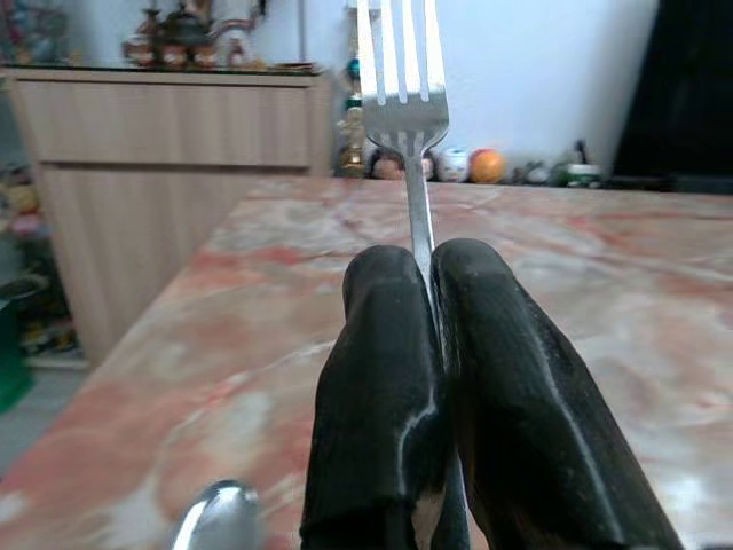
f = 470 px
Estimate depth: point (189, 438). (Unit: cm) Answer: Relative to the camera, point (189, 438) sits at a depth of 25.9 cm.
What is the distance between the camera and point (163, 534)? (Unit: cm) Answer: The range from the camera to point (163, 534) is 20.7 cm.
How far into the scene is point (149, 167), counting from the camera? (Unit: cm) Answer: The z-distance from the camera to point (149, 167) is 89.1 cm.
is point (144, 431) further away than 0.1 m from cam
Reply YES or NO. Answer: YES.
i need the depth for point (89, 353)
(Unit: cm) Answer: Along the camera's viewing axis, point (89, 353) is 108.0 cm out.
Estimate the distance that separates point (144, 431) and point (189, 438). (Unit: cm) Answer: The straight-line distance between point (144, 431) and point (189, 438) is 2.7 cm.
